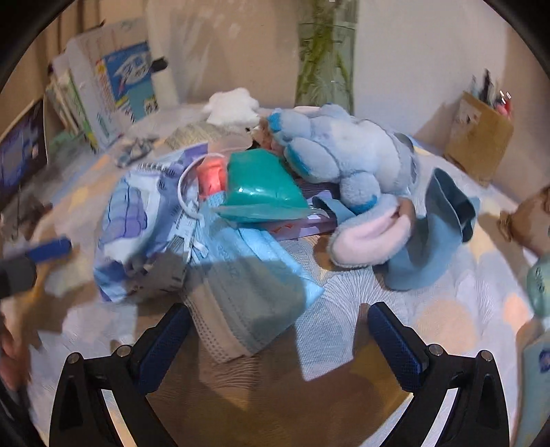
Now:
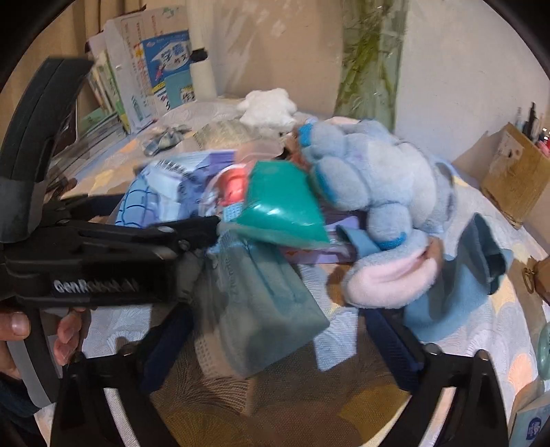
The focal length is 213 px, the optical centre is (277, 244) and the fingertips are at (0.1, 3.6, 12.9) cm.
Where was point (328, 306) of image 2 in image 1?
[318, 272]
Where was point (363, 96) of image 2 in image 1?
[321, 85]
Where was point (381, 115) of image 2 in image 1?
[340, 100]
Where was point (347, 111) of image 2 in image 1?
[307, 101]
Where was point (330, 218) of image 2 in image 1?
[306, 194]
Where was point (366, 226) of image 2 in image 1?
[339, 196]
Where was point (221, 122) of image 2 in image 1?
[191, 124]
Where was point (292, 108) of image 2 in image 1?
[254, 105]
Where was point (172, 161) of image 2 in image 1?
[149, 163]
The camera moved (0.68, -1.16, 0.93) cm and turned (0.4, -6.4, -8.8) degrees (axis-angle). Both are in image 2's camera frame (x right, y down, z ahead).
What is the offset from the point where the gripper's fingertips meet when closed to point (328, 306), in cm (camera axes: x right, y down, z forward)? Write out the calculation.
Match in image 1: (318, 272)
Lens distortion: too large to triangulate
Estimated depth ~ 11.1 cm
Right of the camera ~ 2.8 cm
Down from the camera ~ 3.4 cm
Offset = (right, down, depth) - fingertips = (2.8, 3.4, 11.1) - (0.1, 3.6, 12.9) = (2.7, -0.2, -1.8) cm
Is that point where the fingertips would close? maybe
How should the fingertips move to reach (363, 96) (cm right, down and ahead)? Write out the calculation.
Match in image 1: (321, 85)
Lens distortion: too large to triangulate
Estimated depth ~ 20.8 cm
Right of the camera ~ 11.2 cm
Down from the camera ~ -19.1 cm
Offset = (right, down, depth) - fingertips = (11.2, -19.1, 20.8) - (0.1, 3.6, 12.9) = (11.1, -22.7, 7.9) cm
Is that point where the fingertips would close? no
